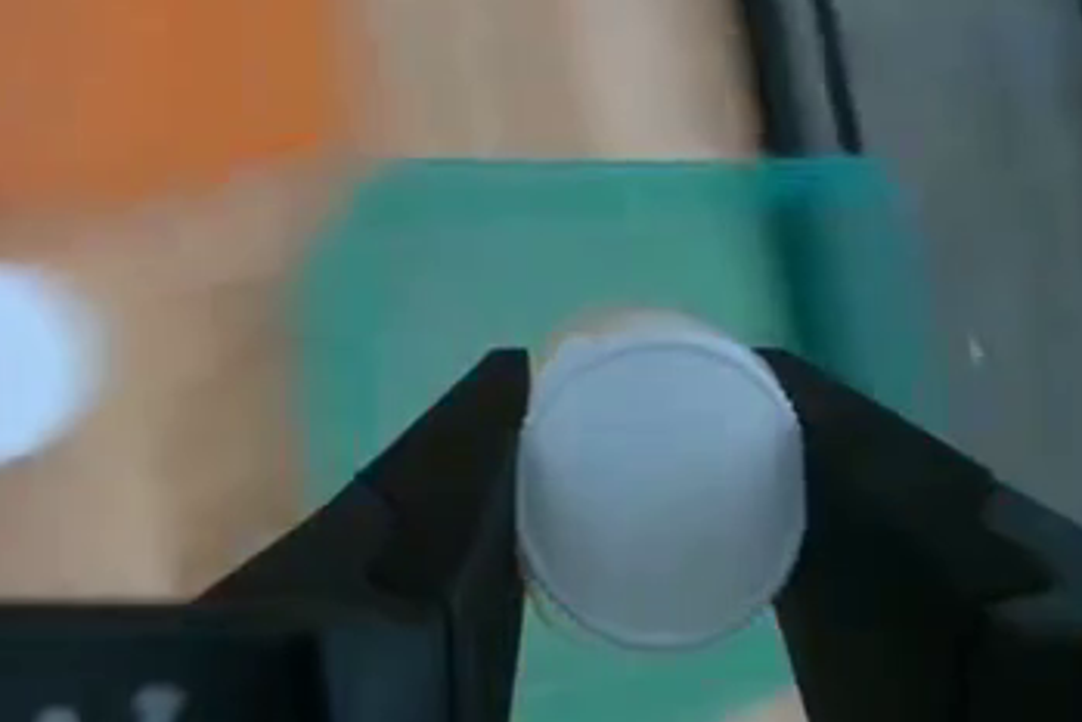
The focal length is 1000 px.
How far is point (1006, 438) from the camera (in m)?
2.091
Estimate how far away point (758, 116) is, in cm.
48.6
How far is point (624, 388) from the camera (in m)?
0.084
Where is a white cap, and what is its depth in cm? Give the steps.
Pixel: (661, 506)
Edges: (660, 323), (660, 646)
Size in the image = 646 − 323 = 323 px
Actual size ≈ 2.6 cm
Distance from the camera = focal length × actual size / size in the image = 1000 × 2.6 / 323 = 8.0 cm
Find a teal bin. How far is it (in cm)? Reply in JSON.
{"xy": [475, 255], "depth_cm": 37.7}
